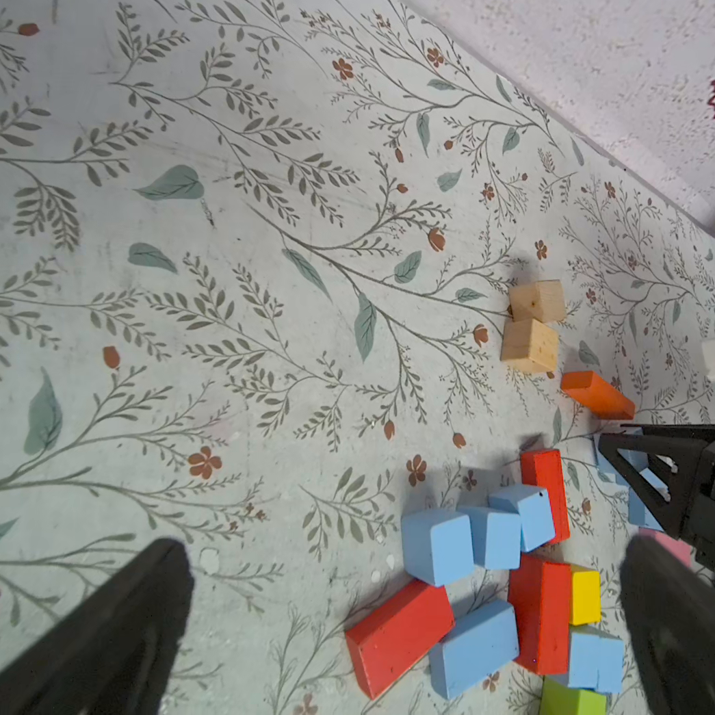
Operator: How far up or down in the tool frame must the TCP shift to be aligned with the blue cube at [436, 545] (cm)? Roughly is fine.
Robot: 14 down
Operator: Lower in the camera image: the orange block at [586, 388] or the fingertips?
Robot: the fingertips
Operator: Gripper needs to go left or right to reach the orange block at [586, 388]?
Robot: right
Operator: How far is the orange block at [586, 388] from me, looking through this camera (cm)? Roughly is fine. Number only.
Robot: 37
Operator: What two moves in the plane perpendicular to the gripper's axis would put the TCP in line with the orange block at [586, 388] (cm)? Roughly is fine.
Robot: 14 right / 14 down
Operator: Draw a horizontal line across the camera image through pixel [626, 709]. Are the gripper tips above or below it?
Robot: above
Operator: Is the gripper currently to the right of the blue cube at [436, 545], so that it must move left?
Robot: no
